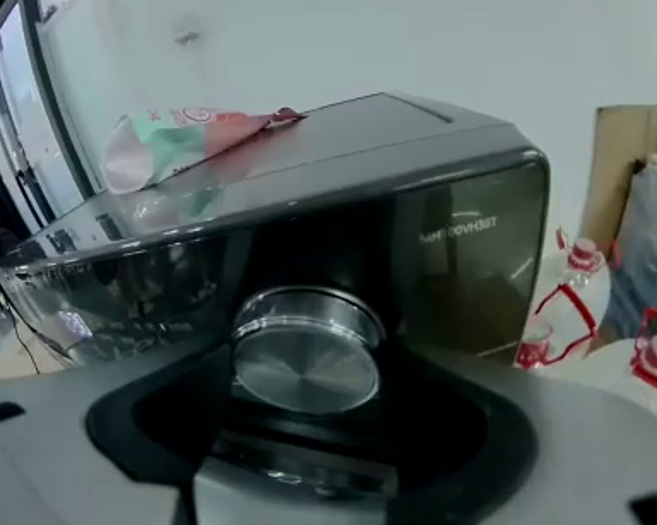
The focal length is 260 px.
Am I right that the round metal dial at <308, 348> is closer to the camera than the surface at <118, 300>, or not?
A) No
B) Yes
B)
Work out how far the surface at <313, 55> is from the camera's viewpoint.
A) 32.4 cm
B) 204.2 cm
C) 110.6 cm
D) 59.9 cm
D)
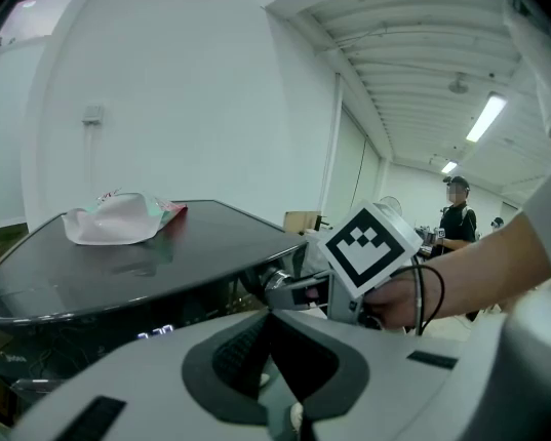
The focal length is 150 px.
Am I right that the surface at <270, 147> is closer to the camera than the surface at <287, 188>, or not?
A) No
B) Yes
B)
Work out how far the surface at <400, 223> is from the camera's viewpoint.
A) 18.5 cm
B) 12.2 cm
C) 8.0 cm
B)
